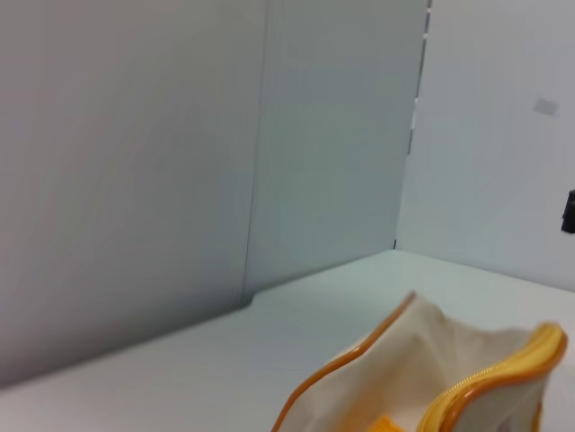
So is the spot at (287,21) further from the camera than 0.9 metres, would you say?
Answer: no
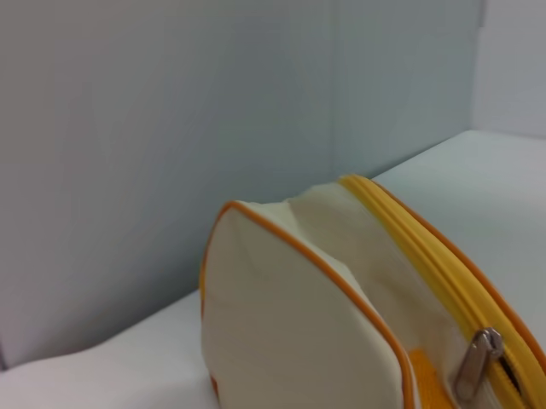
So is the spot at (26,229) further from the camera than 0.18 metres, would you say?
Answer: yes
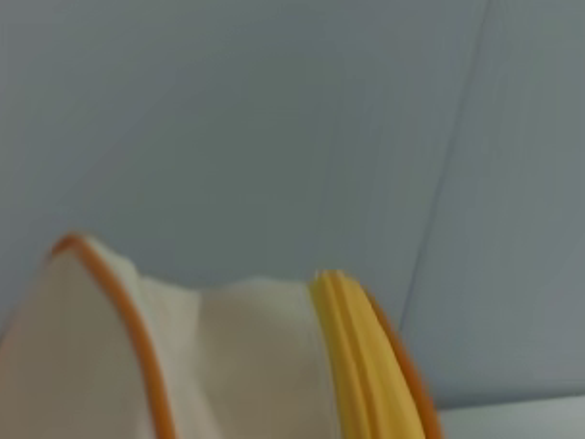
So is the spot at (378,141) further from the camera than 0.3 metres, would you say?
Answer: yes
